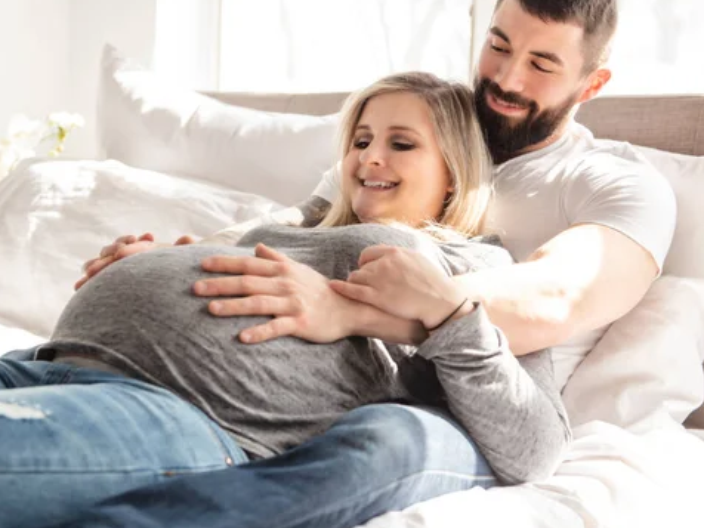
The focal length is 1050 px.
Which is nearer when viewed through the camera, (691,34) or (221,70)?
(691,34)

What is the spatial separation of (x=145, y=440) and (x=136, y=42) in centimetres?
305

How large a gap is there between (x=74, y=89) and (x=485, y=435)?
3.27 metres

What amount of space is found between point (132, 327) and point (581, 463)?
2.08 ft

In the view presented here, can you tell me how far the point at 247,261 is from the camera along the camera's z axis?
1.26 metres

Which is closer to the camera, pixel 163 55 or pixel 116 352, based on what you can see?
pixel 116 352

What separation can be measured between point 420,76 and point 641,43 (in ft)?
3.80

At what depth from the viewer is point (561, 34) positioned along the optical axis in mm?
1771

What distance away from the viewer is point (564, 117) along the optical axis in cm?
182

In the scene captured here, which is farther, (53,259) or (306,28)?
(306,28)

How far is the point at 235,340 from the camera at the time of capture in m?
1.19

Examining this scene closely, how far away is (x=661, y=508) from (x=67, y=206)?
1.40 meters

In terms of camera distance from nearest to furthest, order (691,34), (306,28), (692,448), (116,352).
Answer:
(116,352)
(692,448)
(691,34)
(306,28)

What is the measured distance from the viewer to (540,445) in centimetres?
128

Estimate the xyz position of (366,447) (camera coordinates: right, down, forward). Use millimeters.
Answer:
(14, 188, 1074)

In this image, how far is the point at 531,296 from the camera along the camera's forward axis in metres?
1.41

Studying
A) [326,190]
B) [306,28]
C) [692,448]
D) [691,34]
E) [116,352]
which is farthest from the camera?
[306,28]

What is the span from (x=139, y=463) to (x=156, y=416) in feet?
0.19

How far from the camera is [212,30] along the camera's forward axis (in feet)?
12.8

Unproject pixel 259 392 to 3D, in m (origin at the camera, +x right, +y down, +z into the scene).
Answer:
(-0.10, 0.14, 1.18)

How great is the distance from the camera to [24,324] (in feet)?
6.89

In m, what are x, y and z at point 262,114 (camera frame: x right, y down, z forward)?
(-0.21, -0.34, 2.40)

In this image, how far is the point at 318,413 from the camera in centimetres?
122
